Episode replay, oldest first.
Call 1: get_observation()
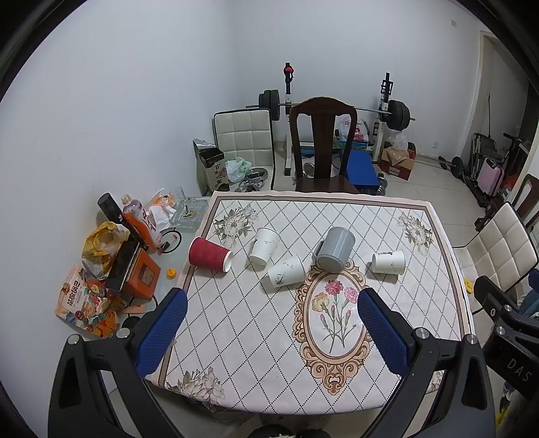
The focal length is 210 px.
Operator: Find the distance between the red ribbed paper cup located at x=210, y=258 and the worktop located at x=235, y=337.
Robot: About 8.5 in
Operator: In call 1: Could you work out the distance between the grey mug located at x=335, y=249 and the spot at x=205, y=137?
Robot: About 44.0 in
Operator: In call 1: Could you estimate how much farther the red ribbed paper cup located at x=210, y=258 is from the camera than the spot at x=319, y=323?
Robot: About 2.9 in
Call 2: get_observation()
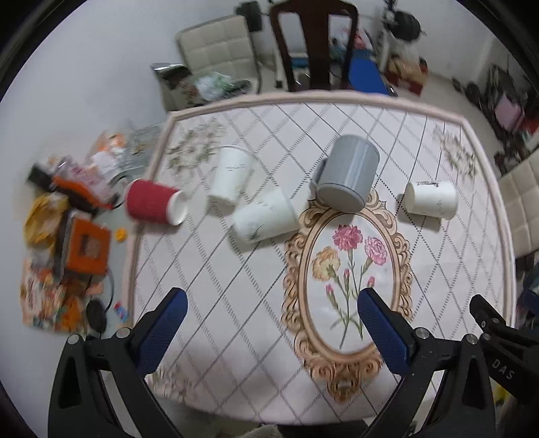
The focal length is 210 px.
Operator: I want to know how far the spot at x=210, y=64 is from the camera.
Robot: About 34.3 in
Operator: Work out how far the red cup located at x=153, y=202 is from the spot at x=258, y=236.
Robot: About 7.7 in
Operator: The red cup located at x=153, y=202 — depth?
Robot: About 12.5 in
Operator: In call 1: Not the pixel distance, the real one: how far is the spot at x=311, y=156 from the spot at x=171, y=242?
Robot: About 77.7 in
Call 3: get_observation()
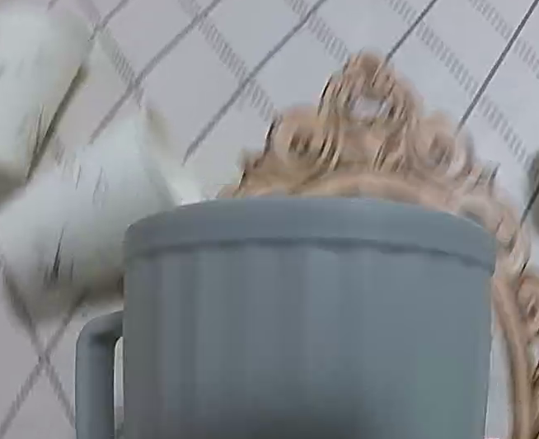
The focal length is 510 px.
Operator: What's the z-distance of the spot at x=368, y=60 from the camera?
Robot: About 11.5 in
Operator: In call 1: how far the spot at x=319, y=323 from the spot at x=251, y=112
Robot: About 50.2 in
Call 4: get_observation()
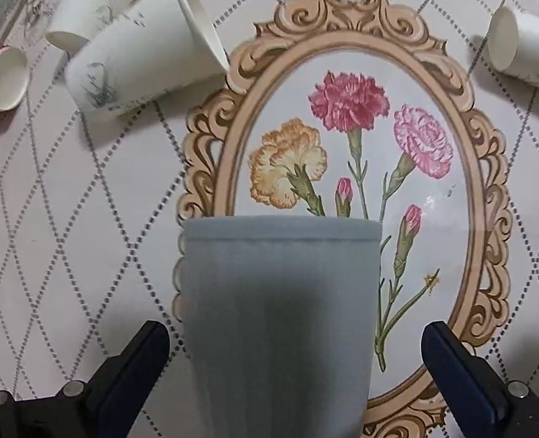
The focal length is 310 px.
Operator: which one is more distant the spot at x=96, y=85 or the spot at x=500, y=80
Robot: The spot at x=500, y=80
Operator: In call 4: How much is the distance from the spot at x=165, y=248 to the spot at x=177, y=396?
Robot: About 3.8 in
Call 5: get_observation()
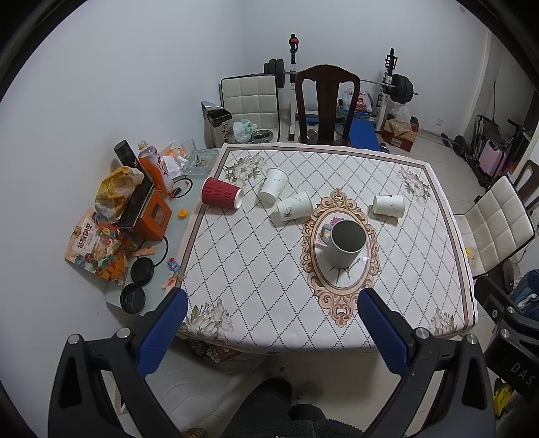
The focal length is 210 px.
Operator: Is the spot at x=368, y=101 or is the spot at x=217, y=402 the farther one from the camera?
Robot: The spot at x=368, y=101
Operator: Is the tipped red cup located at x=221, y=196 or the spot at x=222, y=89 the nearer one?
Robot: The tipped red cup located at x=221, y=196
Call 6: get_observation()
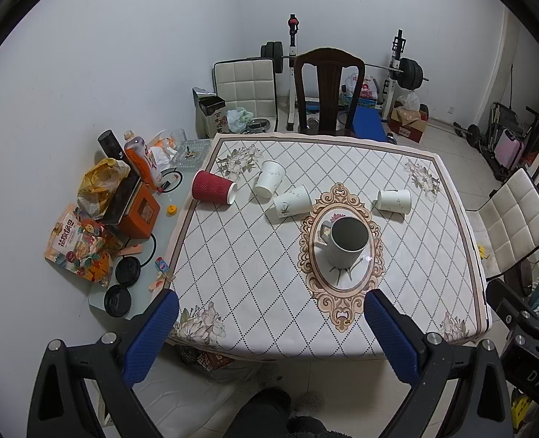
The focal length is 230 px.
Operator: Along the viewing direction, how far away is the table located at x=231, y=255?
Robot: About 21.2 in
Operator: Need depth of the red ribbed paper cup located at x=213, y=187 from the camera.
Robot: About 22.8 in
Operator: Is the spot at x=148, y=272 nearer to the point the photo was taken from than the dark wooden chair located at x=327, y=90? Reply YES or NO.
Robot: YES
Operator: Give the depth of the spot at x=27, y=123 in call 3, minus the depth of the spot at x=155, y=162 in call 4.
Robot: 2.5 in
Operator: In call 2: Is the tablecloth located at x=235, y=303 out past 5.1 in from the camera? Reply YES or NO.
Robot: YES
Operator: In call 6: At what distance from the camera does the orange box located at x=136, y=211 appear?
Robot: About 20.6 in
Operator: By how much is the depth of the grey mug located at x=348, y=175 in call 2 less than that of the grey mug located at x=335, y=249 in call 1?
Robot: 9.3 in
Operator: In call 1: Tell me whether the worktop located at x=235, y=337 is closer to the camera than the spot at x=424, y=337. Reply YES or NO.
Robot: NO
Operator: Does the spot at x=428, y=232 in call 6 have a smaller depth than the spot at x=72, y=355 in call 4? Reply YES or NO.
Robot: NO
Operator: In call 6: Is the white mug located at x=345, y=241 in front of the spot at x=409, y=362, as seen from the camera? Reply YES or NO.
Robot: NO
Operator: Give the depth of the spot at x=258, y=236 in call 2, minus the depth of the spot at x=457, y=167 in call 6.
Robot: -55.0 in
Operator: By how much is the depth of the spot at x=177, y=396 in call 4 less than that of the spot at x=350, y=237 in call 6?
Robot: 11.7 in
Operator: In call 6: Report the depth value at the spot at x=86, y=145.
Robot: About 18.4 in
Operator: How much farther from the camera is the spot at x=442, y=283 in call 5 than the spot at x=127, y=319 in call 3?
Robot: 13.2 in
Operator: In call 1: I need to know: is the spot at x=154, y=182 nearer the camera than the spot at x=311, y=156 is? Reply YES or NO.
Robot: YES
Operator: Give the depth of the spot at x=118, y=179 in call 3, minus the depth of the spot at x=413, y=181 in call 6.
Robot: -17.2 in
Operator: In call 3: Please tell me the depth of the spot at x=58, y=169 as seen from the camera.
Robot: About 8.4 in
